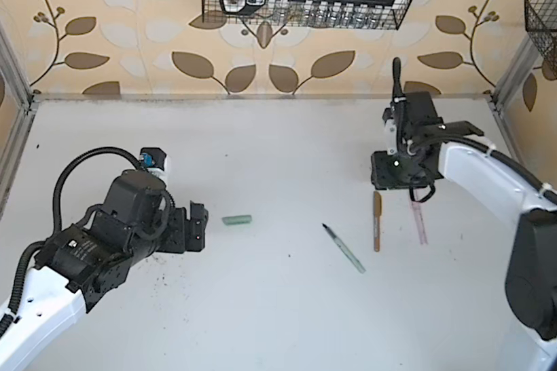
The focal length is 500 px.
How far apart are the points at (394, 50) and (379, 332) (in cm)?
62.2
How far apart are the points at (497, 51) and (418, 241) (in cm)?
51.1
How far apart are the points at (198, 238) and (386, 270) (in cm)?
42.1
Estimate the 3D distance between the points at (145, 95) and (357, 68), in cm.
52.3
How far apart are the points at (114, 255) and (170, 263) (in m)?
0.426
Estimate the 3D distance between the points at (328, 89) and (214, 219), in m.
0.463
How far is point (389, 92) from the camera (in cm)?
124.9
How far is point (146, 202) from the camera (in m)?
0.584
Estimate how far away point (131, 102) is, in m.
1.222
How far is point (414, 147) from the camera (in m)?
0.705
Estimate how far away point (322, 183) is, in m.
0.943
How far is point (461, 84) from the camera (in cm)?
123.0
